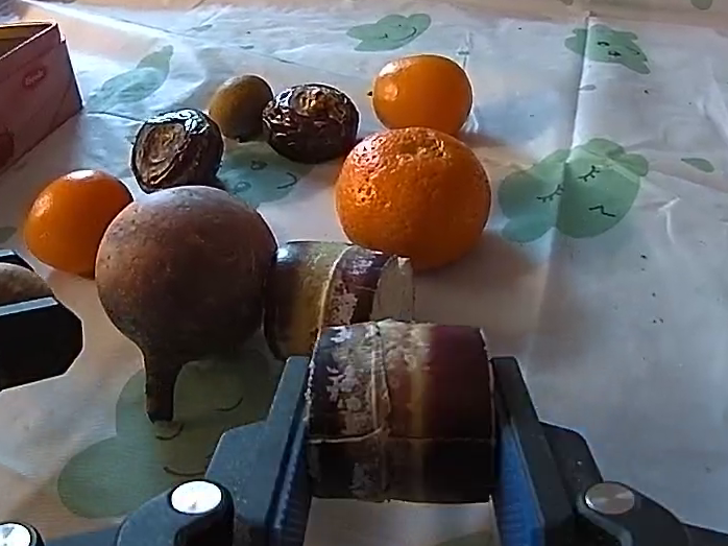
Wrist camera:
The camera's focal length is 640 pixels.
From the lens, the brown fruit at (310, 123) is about 240 millimetres away.
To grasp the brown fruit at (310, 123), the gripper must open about 37 millimetres.
